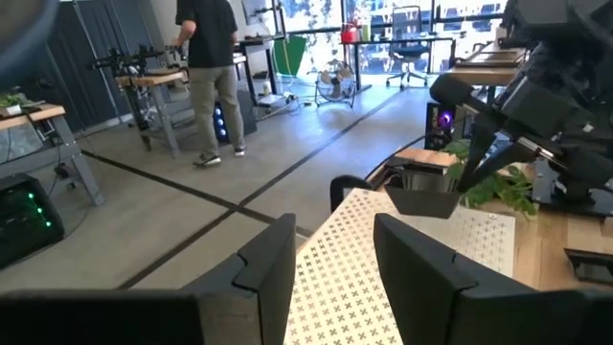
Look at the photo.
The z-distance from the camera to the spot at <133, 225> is 2.25 m.
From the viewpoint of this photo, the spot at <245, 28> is 4.12 m away.
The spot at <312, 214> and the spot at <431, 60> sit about 3.32 m from each other.
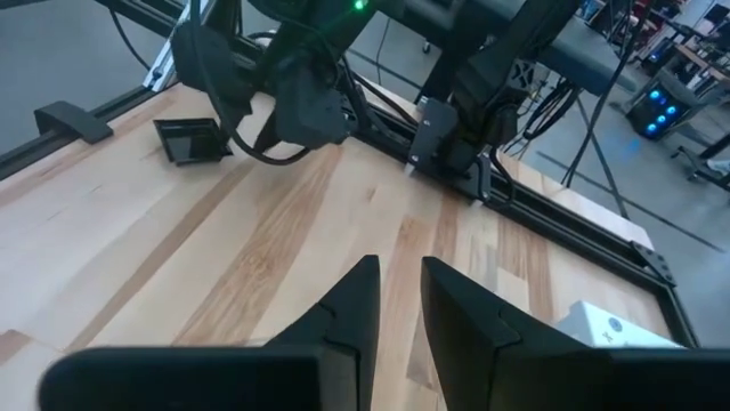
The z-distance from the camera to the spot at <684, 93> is 4.07 m.
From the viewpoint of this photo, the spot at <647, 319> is 0.50 m away.
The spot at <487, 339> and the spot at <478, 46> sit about 0.97 m from each other.
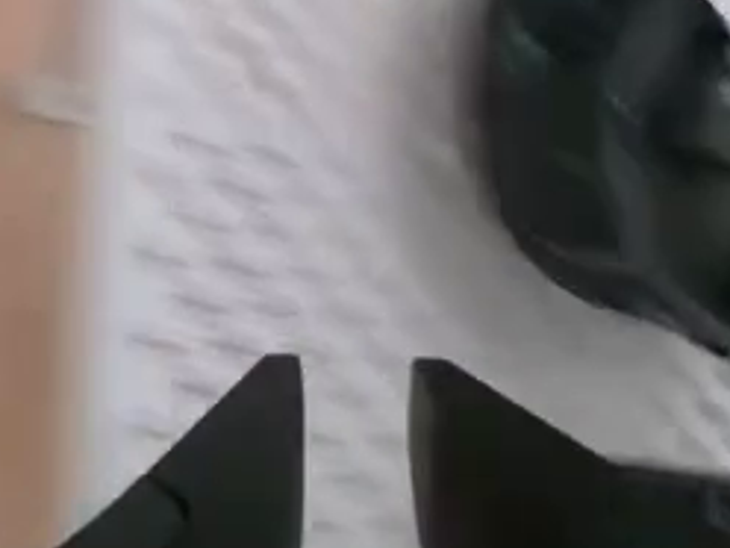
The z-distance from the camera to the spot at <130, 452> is 0.16 m.
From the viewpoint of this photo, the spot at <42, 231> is 0.30 m away.
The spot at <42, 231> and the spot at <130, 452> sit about 0.16 m from each other.
